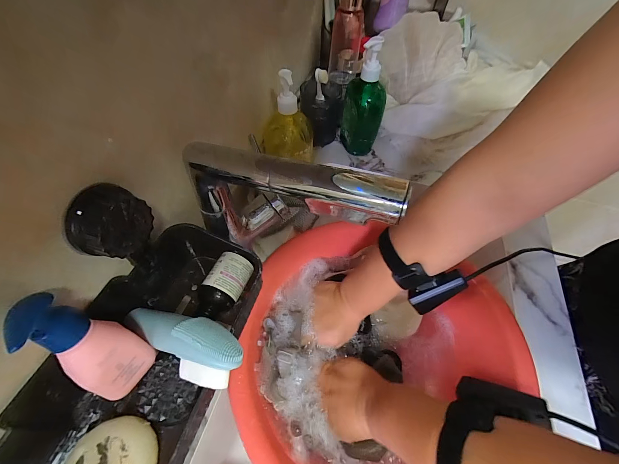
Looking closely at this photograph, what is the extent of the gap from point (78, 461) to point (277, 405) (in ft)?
0.60

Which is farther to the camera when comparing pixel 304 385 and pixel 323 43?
pixel 323 43

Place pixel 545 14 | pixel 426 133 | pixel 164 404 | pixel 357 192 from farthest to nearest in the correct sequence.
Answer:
pixel 545 14 → pixel 426 133 → pixel 164 404 → pixel 357 192

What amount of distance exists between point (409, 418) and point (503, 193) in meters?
0.22

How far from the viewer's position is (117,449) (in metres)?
0.20

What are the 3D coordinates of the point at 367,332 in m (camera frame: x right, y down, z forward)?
(0.089, 0.153, 0.409)

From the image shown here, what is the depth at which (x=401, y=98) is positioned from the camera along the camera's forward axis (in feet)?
1.73

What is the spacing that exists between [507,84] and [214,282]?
1.943 ft

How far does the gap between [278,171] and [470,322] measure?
37.0 centimetres

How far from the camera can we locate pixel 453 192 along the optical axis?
0.25 meters

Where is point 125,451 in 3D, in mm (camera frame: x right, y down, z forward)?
(-135, 161, 196)

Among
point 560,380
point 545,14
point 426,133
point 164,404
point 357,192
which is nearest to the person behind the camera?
point 357,192

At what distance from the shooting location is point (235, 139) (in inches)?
24.75

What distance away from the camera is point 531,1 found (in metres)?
0.59

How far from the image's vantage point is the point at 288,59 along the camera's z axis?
699 mm

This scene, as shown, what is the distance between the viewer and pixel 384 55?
0.54 m

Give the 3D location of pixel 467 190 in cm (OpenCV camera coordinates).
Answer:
(14.2, -3.7, 24.1)

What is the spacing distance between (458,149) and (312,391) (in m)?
0.48

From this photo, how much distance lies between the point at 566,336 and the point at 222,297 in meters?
0.43

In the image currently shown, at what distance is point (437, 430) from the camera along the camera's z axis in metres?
0.22

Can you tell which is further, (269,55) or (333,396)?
(269,55)

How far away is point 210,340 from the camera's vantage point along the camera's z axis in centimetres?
21.1

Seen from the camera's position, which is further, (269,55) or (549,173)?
(269,55)
